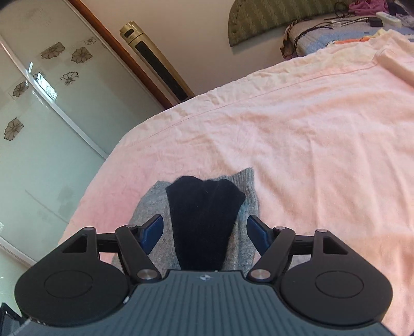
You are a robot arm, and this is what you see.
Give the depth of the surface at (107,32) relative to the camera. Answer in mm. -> 1073mm
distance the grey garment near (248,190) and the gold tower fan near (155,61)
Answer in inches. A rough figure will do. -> 46in
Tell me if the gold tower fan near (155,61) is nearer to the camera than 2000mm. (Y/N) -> Y
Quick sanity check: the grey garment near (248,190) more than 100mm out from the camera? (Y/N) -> Y
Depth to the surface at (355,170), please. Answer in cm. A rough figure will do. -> 16cm
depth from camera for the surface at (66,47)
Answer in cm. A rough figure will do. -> 85cm
